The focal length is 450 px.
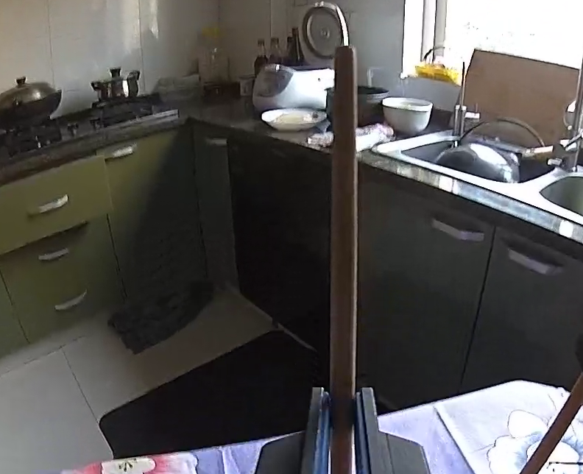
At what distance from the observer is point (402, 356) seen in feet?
3.852

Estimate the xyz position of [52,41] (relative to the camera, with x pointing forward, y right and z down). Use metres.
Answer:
(1.727, -1.099, -0.914)

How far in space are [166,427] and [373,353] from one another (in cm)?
70.8

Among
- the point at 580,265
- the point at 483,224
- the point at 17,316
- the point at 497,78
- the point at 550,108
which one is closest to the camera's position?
the point at 580,265

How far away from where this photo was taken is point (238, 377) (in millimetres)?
1529

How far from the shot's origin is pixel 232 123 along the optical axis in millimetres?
1535

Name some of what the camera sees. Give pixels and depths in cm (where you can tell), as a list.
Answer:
- dark floor mat (211, 400): 144.0 cm
- dark brown chopstick (344, 252)

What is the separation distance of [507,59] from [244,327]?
138.2 cm

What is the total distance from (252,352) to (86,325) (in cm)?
74.0

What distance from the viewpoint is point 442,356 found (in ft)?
3.419

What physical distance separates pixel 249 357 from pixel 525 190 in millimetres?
1131

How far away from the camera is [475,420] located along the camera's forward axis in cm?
45.3

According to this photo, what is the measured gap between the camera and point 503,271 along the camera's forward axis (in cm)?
83.2

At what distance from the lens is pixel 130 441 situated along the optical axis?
128.7 centimetres

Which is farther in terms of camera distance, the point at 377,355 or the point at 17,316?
the point at 17,316

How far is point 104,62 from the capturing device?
6.328ft

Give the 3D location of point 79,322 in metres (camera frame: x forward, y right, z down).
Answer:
(1.723, -0.895, 0.328)

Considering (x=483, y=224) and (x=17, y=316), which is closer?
(x=483, y=224)
